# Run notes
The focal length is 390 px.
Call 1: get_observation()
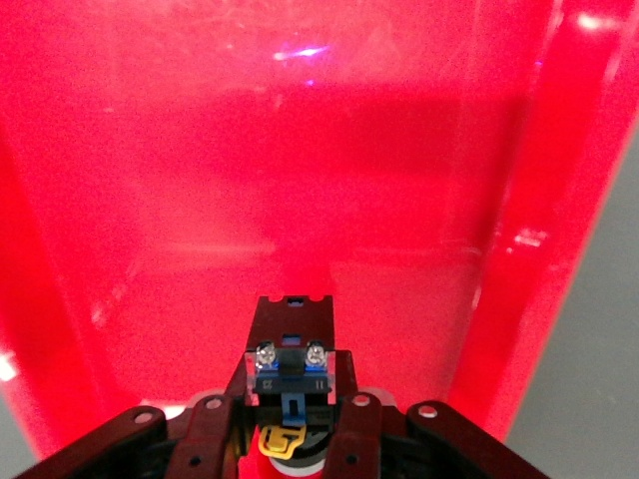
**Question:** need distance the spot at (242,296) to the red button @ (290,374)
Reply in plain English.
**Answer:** Looks like 8.8 centimeters.

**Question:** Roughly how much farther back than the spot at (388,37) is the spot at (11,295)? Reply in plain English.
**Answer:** By about 3.4 centimeters.

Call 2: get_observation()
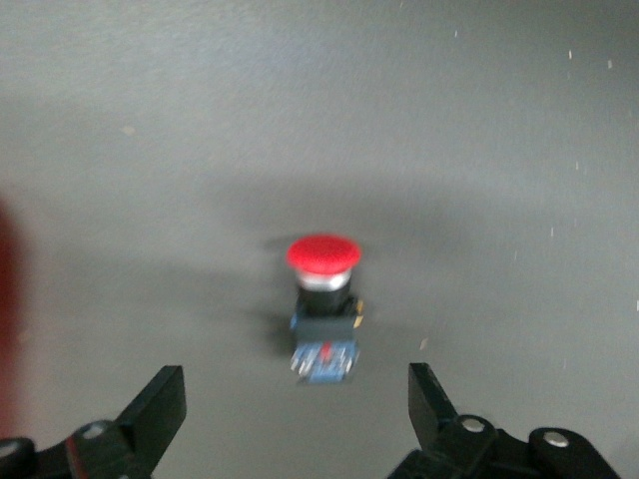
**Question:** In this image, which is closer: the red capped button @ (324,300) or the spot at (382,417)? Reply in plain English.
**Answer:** The red capped button @ (324,300) is nearer the lens.

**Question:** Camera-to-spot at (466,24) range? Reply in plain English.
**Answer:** Depth: 19.0 centimeters.

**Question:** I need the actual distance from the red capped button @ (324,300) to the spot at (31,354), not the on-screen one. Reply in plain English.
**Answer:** Roughly 18.4 centimeters in a straight line.

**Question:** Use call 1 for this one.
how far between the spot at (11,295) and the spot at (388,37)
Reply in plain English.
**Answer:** It comes to 20.1 centimeters.

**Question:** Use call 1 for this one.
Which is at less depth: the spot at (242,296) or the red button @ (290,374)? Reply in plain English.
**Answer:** The closer one is the red button @ (290,374).

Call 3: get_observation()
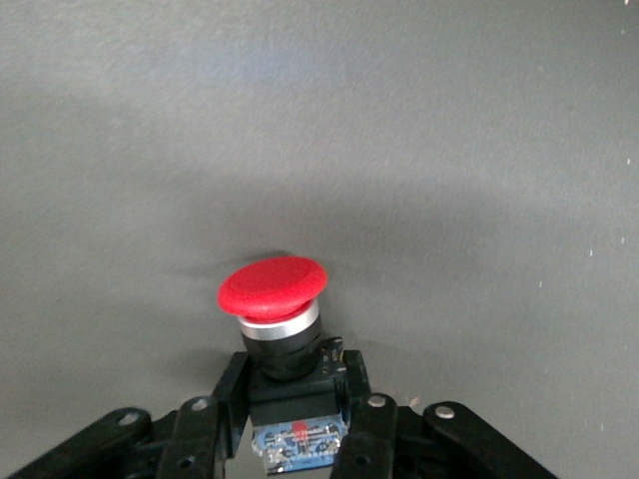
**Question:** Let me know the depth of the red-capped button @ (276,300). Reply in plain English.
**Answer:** Close to 12.8 centimeters.

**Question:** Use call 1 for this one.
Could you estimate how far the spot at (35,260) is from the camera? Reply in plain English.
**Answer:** Roughly 18.5 centimeters from the viewpoint.

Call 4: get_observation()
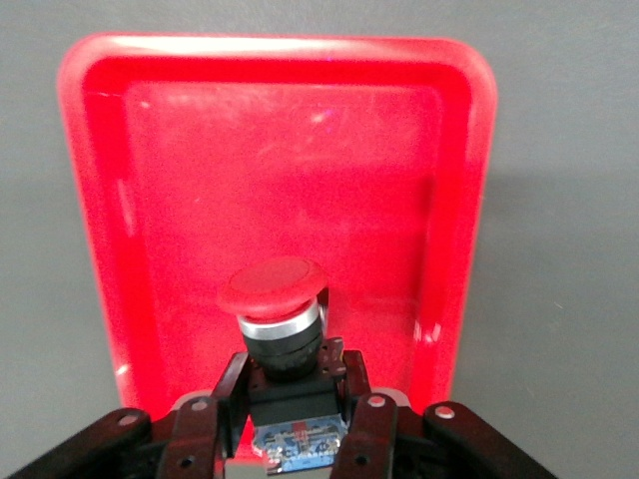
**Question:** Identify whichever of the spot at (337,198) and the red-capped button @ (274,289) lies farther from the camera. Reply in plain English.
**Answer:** The spot at (337,198), I'd say.

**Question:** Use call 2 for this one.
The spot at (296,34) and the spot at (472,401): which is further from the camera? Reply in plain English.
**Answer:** The spot at (472,401), by depth.

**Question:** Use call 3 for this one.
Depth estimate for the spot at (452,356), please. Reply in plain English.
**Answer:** The depth is 17.6 centimeters.

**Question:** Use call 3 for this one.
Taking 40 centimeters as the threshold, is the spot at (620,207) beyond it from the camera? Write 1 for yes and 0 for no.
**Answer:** 0

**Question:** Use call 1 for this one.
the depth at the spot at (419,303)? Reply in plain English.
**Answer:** About 20.3 centimeters.

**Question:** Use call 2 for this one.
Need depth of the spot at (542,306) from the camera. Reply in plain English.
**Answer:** 24.1 centimeters from the camera.

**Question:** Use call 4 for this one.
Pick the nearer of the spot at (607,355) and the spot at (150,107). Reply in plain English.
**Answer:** The spot at (150,107) is the nearer one.

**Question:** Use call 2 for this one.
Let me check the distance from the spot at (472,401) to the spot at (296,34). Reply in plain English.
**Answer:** They're about 25.0 centimeters apart.

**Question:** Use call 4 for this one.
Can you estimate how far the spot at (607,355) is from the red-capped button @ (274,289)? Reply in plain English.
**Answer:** approx 32.8 centimeters

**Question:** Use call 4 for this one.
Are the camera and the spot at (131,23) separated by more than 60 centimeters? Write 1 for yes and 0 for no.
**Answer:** 0

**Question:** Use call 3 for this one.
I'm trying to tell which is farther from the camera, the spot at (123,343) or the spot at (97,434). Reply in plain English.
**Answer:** That would be the spot at (123,343).

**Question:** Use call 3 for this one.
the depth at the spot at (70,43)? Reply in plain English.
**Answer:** 13.2 centimeters.

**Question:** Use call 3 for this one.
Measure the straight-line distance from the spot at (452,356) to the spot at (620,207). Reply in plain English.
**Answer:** Somewhere around 9.5 centimeters.

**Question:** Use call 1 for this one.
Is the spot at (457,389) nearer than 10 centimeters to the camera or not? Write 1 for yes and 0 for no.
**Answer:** 0

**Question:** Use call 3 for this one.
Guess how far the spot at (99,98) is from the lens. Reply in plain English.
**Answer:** That's 13.7 centimeters.

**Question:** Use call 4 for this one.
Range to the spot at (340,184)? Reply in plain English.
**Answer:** Depth: 27.6 centimeters.

